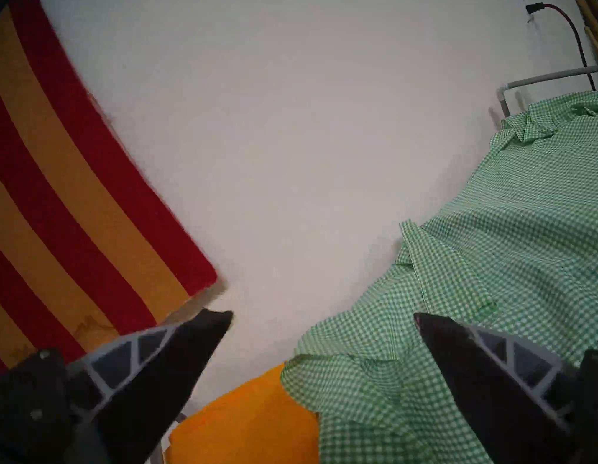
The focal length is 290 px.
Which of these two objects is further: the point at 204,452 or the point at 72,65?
the point at 72,65

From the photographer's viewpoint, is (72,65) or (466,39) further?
(466,39)

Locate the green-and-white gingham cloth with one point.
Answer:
[519, 257]

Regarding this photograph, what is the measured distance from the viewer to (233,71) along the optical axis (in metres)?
0.378

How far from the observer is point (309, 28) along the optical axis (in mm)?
415

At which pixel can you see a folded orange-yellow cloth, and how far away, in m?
[245, 454], 0.211 m

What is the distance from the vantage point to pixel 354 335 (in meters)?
0.305

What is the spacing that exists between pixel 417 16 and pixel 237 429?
2.340ft

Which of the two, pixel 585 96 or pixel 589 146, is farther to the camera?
pixel 585 96

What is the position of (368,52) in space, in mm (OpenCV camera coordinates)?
(114, -305, 461)

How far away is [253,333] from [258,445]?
0.213 m

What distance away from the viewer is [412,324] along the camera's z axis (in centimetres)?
30.4

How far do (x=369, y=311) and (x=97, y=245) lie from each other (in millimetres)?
330

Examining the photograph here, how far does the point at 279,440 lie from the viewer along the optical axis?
0.688ft

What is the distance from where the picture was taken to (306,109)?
426 mm

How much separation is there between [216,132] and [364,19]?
327 mm

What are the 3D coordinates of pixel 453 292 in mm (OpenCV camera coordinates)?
(171, 66, 297)

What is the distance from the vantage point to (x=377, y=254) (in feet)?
1.653

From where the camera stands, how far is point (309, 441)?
0.655ft
